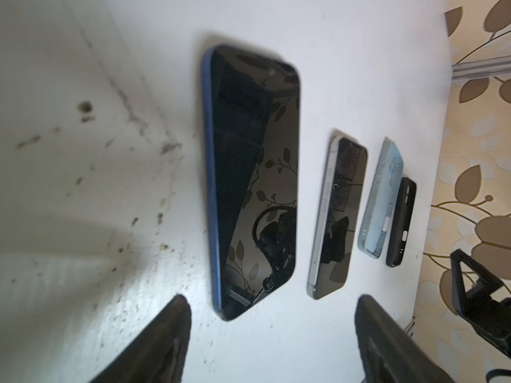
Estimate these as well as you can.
the dark blue phone measured length (m): 0.147
the dark blue phone distance from lens (m): 0.127
